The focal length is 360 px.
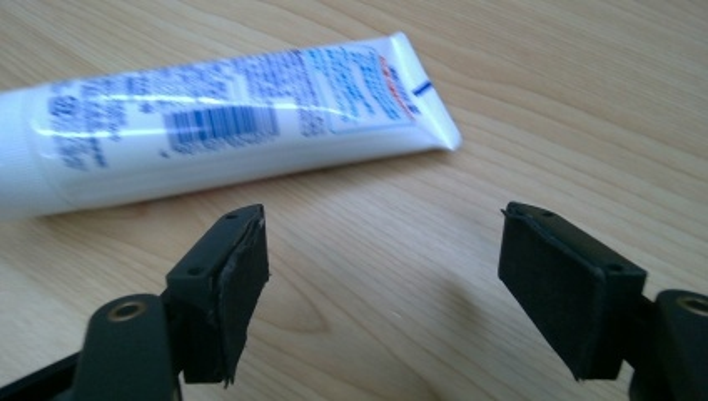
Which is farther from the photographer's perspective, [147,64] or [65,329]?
[147,64]

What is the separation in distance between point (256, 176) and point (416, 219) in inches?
2.28

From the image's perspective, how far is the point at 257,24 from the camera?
0.570 feet

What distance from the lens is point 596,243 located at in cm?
7.2

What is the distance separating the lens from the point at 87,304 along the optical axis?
114mm

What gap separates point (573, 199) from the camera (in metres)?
0.13

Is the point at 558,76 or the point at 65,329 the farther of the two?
the point at 558,76

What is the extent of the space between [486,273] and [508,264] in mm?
29

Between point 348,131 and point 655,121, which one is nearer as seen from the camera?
point 348,131

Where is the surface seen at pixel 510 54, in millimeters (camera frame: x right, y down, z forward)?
(72, -67, 167)

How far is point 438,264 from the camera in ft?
0.40

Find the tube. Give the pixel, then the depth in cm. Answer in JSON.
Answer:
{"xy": [207, 126], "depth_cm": 10.9}

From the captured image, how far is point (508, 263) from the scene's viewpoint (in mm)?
93

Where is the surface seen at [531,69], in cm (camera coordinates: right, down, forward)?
(8.0, -5.9, 16.3)

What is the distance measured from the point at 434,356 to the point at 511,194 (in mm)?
65

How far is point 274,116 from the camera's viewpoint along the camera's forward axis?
0.12m

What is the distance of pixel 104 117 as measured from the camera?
0.10 metres

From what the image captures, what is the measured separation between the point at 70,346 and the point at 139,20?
147 millimetres
